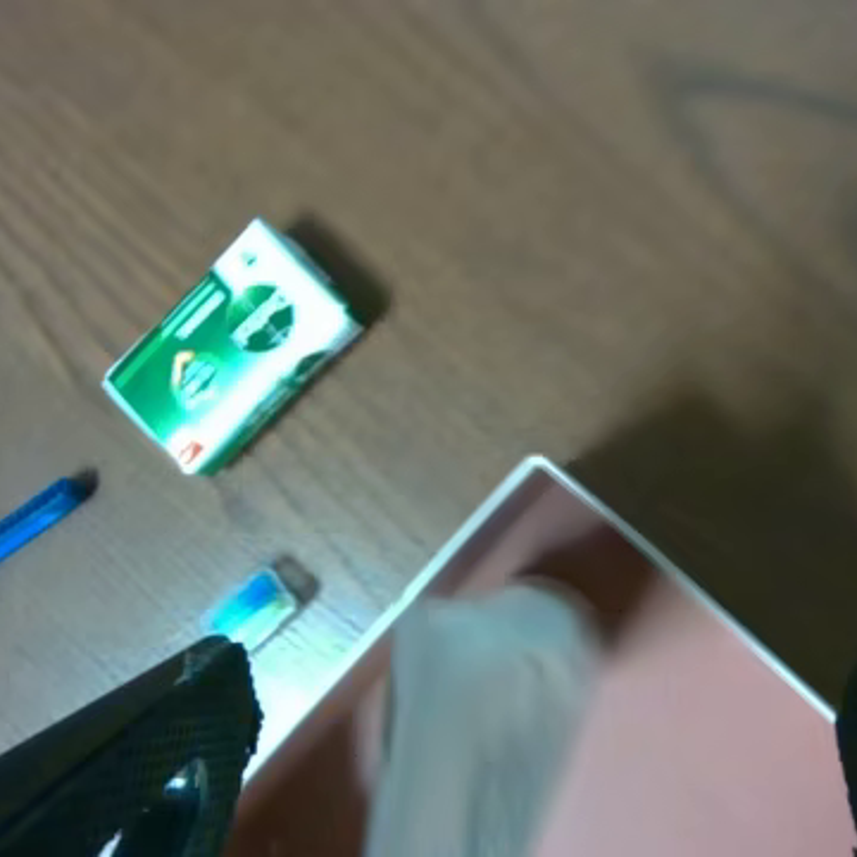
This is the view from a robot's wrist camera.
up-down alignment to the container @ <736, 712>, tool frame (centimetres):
down by 14.4
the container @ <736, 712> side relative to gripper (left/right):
right
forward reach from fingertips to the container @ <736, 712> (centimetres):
14.3
